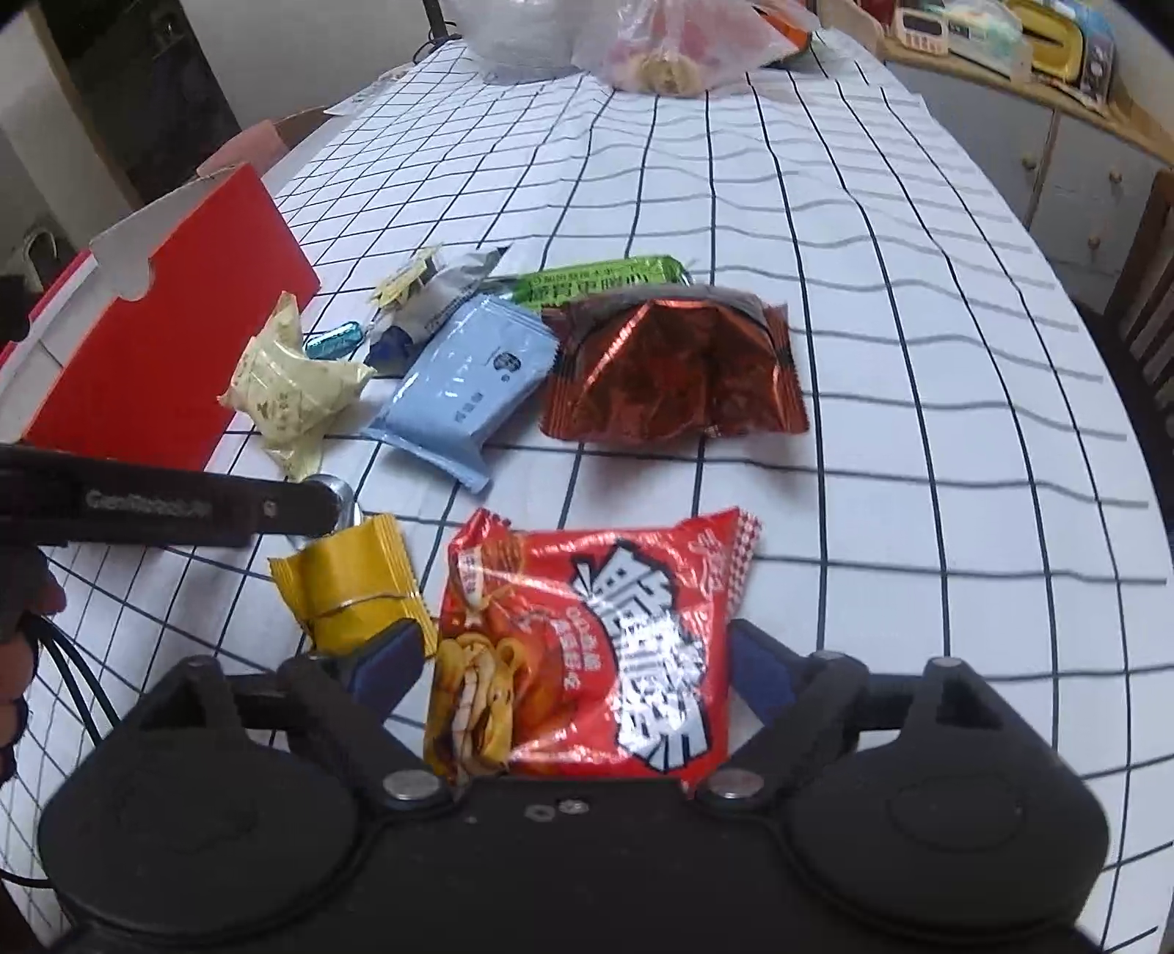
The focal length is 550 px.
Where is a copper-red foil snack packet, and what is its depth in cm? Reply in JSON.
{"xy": [654, 362], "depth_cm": 18.0}
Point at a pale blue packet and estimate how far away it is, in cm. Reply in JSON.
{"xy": [495, 349], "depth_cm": 22.2}
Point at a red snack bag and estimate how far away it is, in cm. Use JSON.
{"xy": [580, 657], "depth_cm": 13.0}
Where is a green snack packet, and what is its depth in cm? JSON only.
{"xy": [540, 289], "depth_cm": 24.4}
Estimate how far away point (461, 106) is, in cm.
49.8
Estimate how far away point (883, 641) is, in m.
0.155
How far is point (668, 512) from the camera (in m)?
0.195
